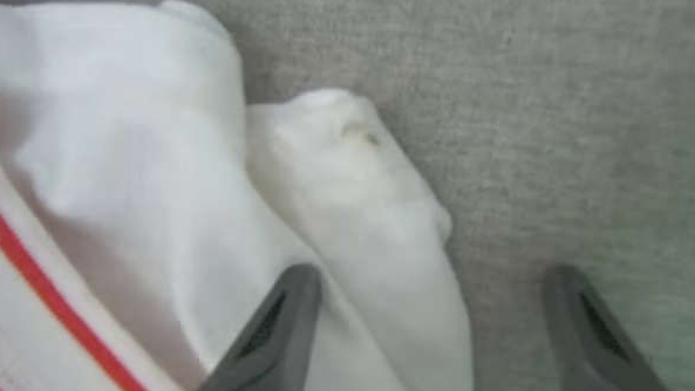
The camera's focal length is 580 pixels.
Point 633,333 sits 9.0 cm from the camera.
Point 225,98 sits 10.0 cm from the camera.
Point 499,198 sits 9.7 cm from the camera.
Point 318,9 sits 10.9 cm from the camera.
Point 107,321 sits 10.2 cm from the camera.
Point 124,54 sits 10.4 cm from the camera.
